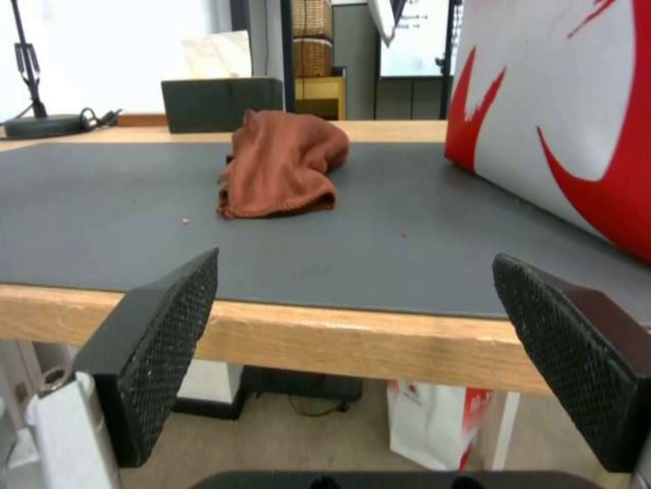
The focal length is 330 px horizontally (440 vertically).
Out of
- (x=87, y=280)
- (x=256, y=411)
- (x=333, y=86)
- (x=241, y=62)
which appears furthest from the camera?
(x=333, y=86)

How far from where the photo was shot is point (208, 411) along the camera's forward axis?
1135 mm

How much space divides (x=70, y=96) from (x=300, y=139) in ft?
2.842

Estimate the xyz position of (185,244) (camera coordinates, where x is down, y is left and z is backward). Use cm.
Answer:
(0.0, 9.7, -22.8)

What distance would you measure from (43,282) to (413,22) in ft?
7.864

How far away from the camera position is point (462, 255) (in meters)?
0.207

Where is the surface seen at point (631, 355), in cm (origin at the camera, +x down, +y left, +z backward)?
(1.8, -6.5, -7.0)

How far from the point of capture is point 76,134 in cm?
71.5

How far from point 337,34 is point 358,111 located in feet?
1.483

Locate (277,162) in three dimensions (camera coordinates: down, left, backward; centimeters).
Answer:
(-5.3, 4.1, -28.5)

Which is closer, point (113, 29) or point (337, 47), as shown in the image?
point (113, 29)

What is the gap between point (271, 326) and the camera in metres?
0.161

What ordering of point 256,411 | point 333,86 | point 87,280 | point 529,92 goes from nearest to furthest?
point 87,280
point 529,92
point 256,411
point 333,86

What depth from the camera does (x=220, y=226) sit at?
25.2cm

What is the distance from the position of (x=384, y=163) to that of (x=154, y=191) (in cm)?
26.2

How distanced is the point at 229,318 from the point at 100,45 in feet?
2.977

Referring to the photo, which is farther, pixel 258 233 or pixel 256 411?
pixel 256 411

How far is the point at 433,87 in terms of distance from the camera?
2.426m

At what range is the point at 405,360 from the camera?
15.6 centimetres

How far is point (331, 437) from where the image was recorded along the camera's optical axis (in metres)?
1.029

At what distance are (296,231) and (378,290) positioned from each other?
0.282 ft

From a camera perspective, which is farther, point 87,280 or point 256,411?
point 256,411

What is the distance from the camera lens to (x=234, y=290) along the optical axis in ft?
0.586
